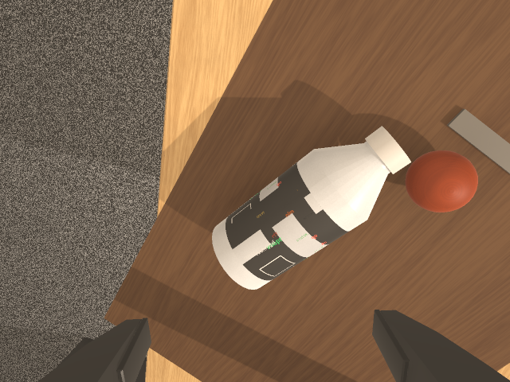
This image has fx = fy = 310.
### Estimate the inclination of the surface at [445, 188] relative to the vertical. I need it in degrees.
79

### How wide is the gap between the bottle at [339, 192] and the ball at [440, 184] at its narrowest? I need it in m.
0.008

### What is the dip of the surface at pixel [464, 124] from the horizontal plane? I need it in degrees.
0

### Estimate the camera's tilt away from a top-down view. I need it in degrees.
22

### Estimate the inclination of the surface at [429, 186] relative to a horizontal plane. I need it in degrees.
35

